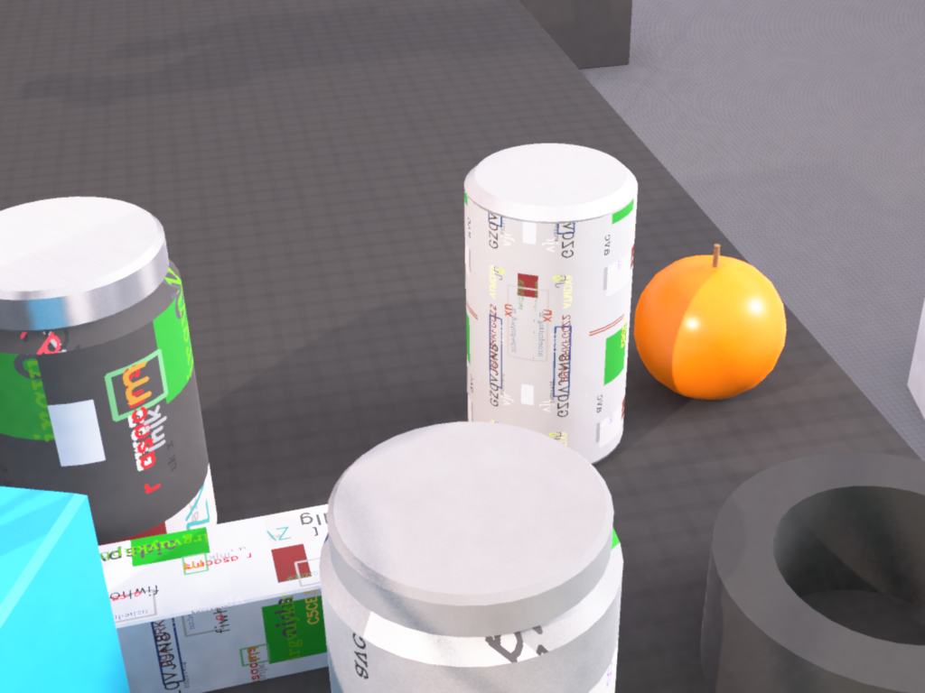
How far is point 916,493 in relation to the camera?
17.25 inches

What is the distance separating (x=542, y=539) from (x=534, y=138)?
521 millimetres

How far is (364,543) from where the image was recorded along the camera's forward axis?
13.49 inches

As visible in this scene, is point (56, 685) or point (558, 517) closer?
point (56, 685)

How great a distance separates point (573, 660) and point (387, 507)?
0.214ft

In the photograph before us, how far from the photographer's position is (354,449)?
0.545 m

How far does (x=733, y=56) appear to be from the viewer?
11.793ft

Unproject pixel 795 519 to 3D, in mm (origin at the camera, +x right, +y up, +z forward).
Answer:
(114, -59, 438)

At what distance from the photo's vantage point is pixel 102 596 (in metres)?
0.336

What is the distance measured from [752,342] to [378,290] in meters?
0.209

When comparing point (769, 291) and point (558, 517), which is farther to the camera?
point (769, 291)

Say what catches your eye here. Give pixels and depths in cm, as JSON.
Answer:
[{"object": "can", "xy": [550, 292], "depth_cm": 47.8}]

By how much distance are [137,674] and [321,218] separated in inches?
14.36

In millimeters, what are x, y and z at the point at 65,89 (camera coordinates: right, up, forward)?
(-284, 184, 918)

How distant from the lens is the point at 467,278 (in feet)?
1.656

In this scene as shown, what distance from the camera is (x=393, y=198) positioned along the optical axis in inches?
29.76

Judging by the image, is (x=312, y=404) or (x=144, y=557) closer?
(x=144, y=557)

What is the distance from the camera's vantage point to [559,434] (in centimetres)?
51.2
